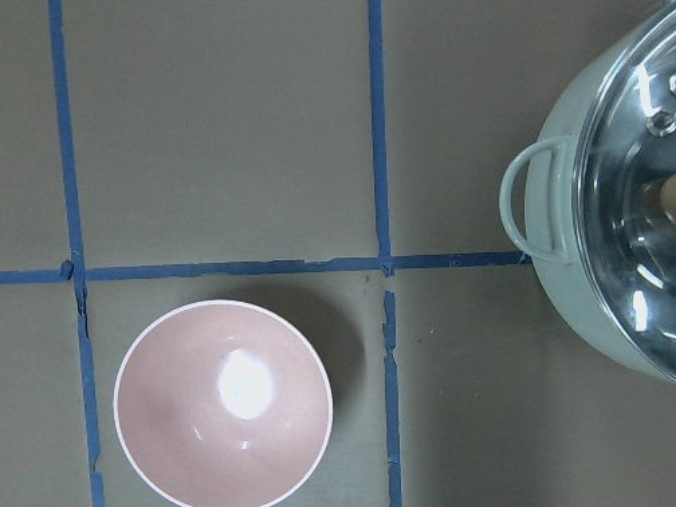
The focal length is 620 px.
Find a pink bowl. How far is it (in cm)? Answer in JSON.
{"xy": [223, 396], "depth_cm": 47.9}
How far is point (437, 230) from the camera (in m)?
0.470
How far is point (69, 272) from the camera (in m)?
0.480
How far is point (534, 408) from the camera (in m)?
0.482
